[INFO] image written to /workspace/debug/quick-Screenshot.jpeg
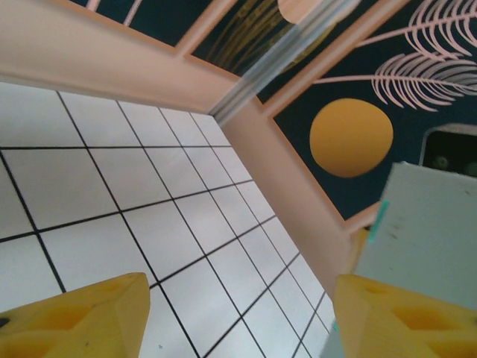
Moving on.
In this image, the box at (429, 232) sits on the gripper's right.
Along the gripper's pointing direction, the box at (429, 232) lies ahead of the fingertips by 3.2 cm.
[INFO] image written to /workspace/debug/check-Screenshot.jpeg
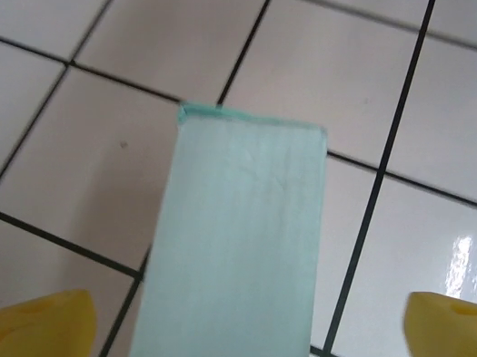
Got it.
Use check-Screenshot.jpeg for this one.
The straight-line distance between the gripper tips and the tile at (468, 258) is 14.5 cm.
